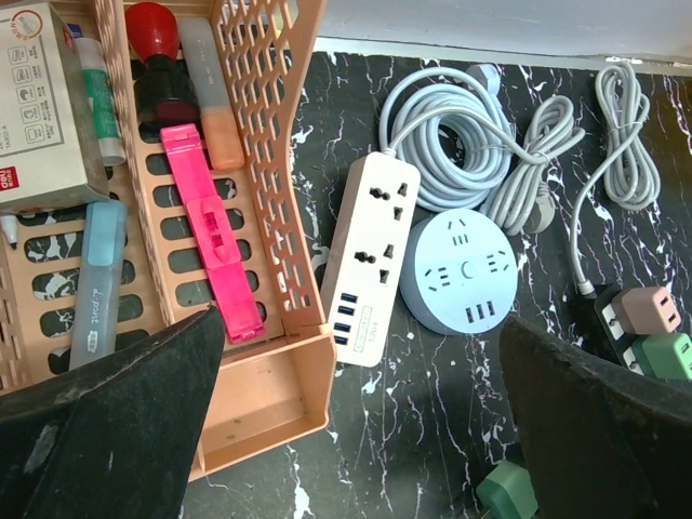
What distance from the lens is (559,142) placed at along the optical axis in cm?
44.9

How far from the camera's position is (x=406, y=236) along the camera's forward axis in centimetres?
35.9

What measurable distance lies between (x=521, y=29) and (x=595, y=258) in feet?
0.842

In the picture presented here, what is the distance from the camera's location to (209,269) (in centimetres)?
32.7

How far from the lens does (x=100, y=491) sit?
0.084m

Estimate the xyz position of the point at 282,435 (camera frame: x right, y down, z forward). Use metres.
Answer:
(-0.042, 0.119, 0.317)

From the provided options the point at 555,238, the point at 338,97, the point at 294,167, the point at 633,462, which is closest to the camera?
the point at 633,462

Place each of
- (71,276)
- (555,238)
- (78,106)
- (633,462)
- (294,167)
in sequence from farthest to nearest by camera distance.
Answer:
1. (555,238)
2. (294,167)
3. (71,276)
4. (78,106)
5. (633,462)

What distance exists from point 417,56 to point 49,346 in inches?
15.27

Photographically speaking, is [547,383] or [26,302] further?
[26,302]

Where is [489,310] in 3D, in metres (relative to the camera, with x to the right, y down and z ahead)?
(0.123, 0.044, 0.396)

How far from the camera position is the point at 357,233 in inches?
13.58

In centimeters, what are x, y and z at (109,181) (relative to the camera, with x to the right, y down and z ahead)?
(-15.9, -5.3, 32.0)

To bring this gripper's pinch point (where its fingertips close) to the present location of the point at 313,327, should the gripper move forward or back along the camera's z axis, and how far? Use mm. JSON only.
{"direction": "forward", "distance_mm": 137}

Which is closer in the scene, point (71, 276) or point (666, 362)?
point (71, 276)

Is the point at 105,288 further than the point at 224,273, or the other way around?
the point at 224,273

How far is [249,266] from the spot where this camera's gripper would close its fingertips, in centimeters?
21.2

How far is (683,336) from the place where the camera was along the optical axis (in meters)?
0.422

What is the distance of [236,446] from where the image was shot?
31.3 cm

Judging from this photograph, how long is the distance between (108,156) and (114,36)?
8.2cm

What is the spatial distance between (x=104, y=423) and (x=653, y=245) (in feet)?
2.033

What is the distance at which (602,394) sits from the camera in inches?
3.24

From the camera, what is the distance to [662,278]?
542mm

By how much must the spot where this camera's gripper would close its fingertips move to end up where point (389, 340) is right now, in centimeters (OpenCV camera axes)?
(3.3, 4.8, 23.8)

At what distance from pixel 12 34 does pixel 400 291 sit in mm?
309

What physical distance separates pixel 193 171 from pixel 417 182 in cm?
16.7

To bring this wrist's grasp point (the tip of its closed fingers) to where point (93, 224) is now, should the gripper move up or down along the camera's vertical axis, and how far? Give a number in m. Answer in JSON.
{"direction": "up", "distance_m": 0.041}
